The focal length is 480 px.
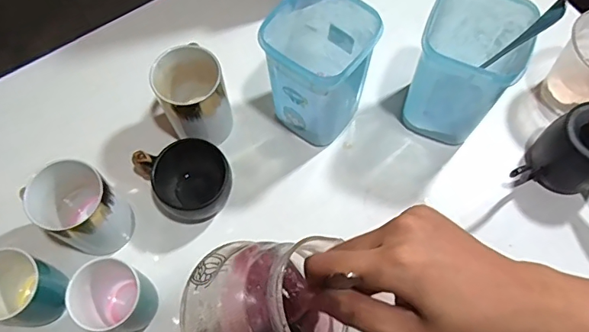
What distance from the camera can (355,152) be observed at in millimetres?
562

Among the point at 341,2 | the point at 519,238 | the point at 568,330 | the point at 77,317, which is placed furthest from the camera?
the point at 519,238

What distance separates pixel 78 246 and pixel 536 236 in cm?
49.2

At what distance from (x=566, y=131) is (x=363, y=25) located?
0.764 ft

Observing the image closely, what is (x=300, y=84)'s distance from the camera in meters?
0.46

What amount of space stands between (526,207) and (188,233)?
37.9 cm

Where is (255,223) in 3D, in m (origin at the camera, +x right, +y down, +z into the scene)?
(-0.044, 0.064, 0.531)

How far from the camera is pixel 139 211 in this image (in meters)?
0.54

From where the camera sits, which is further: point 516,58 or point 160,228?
point 160,228

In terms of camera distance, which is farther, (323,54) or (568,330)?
(323,54)

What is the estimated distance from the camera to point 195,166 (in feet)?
1.78

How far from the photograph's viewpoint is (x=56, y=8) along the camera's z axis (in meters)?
1.90

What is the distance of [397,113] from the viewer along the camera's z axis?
58.1 cm

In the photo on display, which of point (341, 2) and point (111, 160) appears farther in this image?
point (111, 160)

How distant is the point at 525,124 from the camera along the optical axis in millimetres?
577

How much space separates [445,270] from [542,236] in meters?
0.34

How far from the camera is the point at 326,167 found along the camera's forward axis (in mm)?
553

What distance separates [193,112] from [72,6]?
1700 mm

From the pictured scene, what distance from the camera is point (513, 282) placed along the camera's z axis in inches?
9.93

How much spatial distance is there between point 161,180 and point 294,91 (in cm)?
17.8

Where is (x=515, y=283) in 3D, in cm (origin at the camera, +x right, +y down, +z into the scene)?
(11.8, 6.3, 25.2)

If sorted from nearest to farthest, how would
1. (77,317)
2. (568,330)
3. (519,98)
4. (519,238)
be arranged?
(568,330)
(77,317)
(519,238)
(519,98)

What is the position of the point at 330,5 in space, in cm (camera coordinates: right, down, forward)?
(3.6, -16.0, 49.0)
